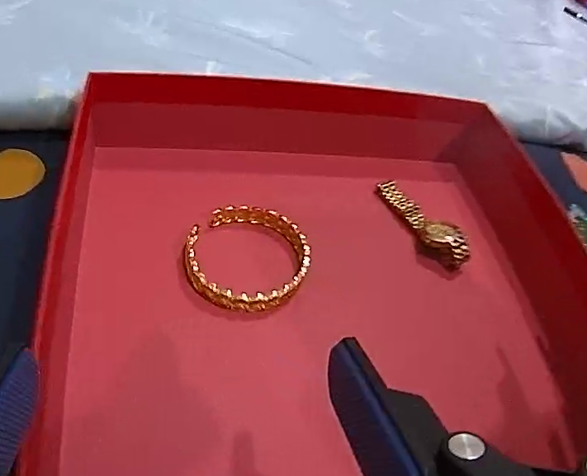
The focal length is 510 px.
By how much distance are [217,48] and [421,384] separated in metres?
0.229

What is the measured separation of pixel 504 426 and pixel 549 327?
65 millimetres

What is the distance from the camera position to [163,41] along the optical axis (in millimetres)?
296

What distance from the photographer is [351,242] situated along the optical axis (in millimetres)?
262

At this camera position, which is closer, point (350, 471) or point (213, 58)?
point (350, 471)

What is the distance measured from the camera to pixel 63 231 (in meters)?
0.178

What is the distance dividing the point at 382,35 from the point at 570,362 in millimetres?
274

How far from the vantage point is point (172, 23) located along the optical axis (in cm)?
31.4

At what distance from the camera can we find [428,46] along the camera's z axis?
0.386 metres

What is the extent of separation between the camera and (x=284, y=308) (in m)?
0.224

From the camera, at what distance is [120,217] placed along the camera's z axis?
0.236m

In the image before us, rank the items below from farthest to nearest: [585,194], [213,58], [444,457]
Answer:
[585,194] → [213,58] → [444,457]

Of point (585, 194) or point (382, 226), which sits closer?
point (382, 226)

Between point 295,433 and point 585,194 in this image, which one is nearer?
point 295,433

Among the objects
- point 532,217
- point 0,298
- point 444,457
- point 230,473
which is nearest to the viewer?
point 444,457

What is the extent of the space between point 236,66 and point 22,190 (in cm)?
14.5

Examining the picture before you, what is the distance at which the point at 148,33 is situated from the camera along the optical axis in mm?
299

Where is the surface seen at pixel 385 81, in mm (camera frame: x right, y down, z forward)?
(64, -102, 323)

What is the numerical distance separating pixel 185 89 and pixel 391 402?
205 mm

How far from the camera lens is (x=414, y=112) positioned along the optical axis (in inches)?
11.59

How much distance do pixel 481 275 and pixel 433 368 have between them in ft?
0.235

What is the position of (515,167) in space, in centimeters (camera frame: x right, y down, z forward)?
(13.2, -3.9, 27.6)

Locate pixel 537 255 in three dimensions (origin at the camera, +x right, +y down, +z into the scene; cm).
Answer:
(13.6, 1.1, 25.9)
